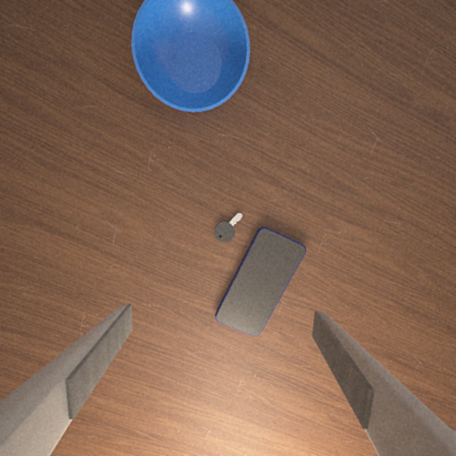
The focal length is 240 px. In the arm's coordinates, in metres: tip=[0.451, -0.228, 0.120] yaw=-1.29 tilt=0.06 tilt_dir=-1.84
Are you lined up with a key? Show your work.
Key: at (226, 229)
Going straight down, the gripper lands at: (217, 225)
Gap right in the image ≈ 0.012 m
Gap up in the image ≈ -0.005 m
Image right, in the arm's axes = (cos(yaw), sin(yaw)) = (cos(-1.29), sin(-1.29)) = (0.277, -0.961)
Image up, in the arm's axes = (-sin(yaw), cos(yaw)) = (0.961, 0.277)
Move = gap right × image right + gap up × image up = 0.012 × (0.277, -0.961) + (-0.005) × (0.961, 0.277) = (-0.001, -0.013) m
Goal = tip + move = (0.451, -0.228) + (-0.001, -0.013) = (0.450, -0.241) m
Distance to move = √((-0.001)² + (-0.013)²) = 0.013 m
Lined up (within 0.02 m)? 0.013 < 0.02, so yes
